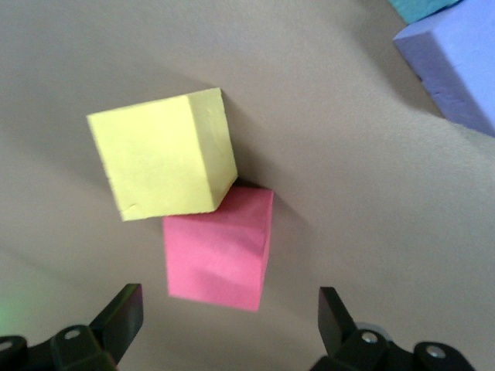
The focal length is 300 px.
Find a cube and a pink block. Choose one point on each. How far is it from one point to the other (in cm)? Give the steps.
Cube: pixel (165, 148), depth ≈ 15.5 cm
Pink block: pixel (215, 250), depth ≈ 17.2 cm
Offset in the image plane ≈ 6.1 cm
Depth offset = 17.2 - 15.5 = 1.7 cm
Distance = sqrt(offset in the image plane^2 + depth offset^2) = sqrt(6.1^2 + 1.7^2) = 6.3 cm
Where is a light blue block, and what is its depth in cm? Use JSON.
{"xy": [414, 11], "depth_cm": 15.0}
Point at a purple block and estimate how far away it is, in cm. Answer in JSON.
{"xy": [447, 46], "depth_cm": 12.1}
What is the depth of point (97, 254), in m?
0.271
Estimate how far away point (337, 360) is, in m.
0.087
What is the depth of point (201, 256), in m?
0.175
